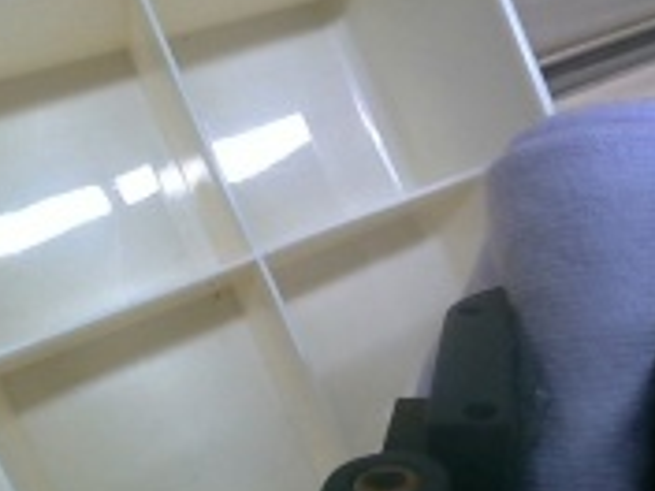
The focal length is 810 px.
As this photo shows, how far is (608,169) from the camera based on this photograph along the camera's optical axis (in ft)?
0.277

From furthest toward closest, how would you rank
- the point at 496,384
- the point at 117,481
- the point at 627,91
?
the point at 627,91
the point at 117,481
the point at 496,384

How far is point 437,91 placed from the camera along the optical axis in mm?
196

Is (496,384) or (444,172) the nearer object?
(496,384)

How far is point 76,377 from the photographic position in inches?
8.00

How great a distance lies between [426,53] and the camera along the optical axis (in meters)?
0.194

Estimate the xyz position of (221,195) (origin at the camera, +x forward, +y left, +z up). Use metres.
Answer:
(0.181, 0.021, 0.010)

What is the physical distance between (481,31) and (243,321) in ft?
0.307

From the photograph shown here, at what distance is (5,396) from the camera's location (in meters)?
0.198

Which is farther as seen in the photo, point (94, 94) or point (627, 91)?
point (627, 91)

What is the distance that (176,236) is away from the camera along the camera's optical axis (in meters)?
0.213

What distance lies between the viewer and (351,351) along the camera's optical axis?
0.218m

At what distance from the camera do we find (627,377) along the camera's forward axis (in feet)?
0.283

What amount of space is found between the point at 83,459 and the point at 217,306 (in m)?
0.046

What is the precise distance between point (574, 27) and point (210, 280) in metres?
0.143

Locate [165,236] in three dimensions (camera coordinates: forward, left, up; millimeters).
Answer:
(213, 38, 2)

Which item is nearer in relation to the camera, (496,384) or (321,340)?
(496,384)

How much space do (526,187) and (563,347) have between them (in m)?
0.019

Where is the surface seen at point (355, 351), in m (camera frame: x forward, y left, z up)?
(0.218, -0.008, -0.028)

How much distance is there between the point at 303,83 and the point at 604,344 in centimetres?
15.4

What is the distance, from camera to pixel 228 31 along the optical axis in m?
0.223

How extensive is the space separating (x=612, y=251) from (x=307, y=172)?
0.143 meters

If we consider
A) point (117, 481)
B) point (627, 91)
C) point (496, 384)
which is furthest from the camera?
point (627, 91)
